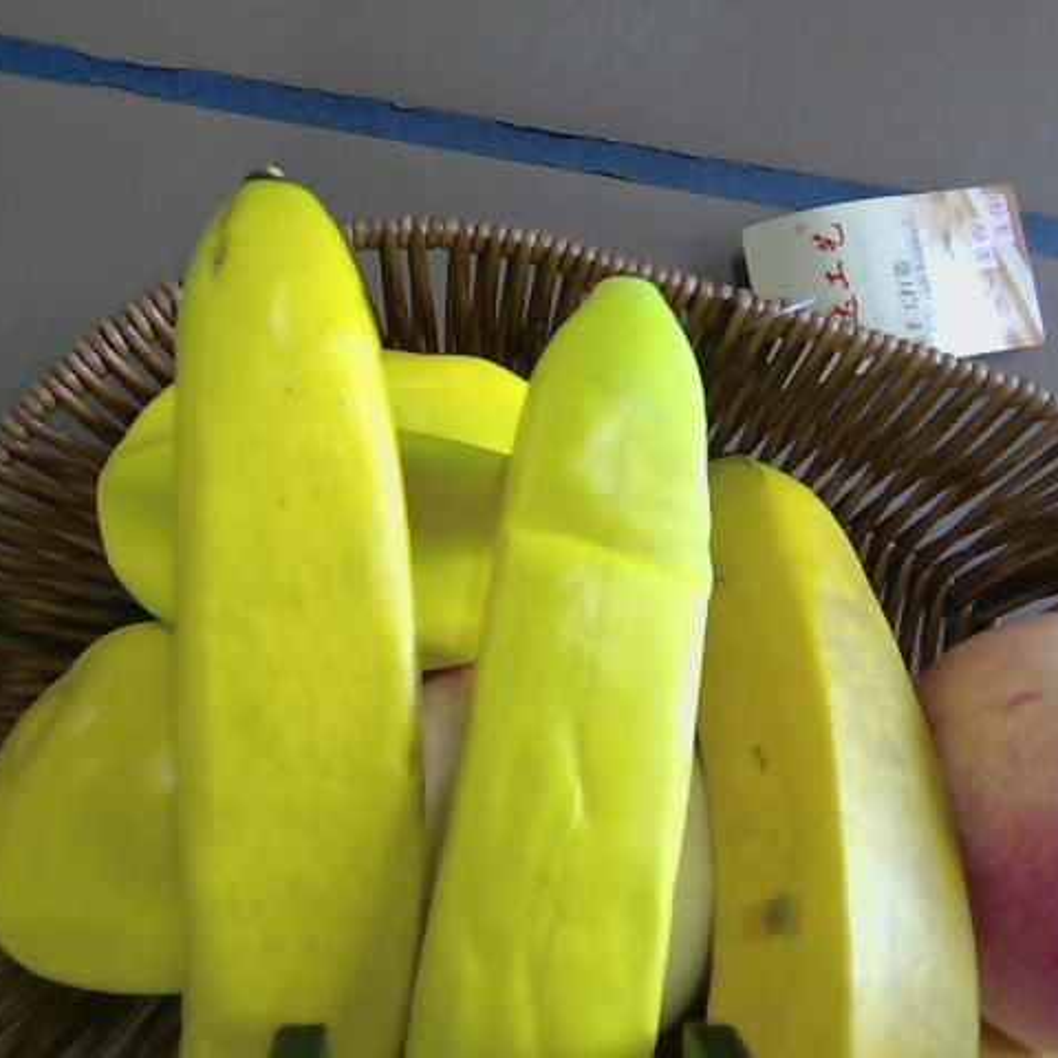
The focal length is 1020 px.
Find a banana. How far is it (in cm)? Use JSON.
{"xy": [840, 948], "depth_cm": 15.0}
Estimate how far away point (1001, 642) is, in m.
0.197
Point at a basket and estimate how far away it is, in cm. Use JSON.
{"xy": [968, 479], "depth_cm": 22.9}
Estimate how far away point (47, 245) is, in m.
0.269
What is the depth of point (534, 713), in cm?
14.5
